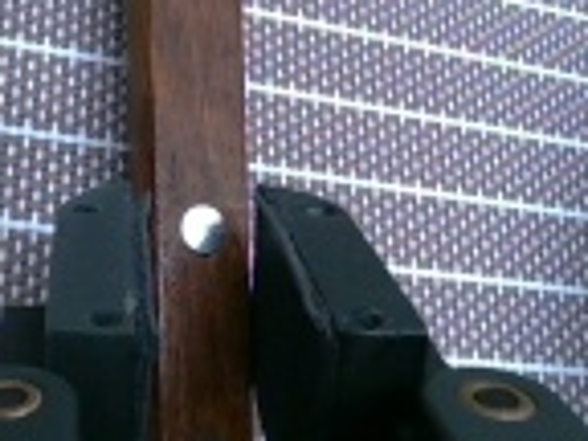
camera to pixel column 430, row 394 distance pls
75 millimetres
What depth would a depth sensor at the camera report for pixel column 173, row 202?
93 millimetres
Say which is more distant from the camera: pixel column 394, row 42 or pixel column 291, row 226.
Pixel column 394, row 42
